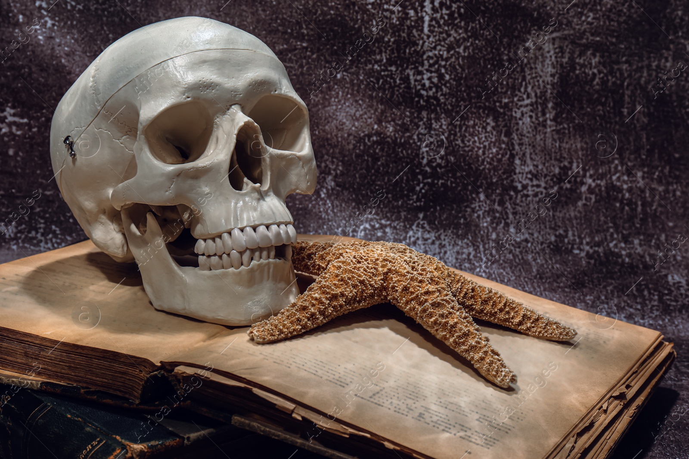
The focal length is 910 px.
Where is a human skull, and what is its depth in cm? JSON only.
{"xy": [189, 166], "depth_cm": 56.1}
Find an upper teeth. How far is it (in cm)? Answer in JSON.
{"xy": [244, 246], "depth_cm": 55.8}
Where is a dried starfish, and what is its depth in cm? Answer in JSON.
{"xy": [408, 294], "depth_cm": 56.1}
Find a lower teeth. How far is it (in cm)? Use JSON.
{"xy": [243, 257], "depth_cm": 56.3}
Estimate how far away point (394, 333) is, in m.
0.577
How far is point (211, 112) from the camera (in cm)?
57.1
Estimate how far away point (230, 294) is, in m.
0.569
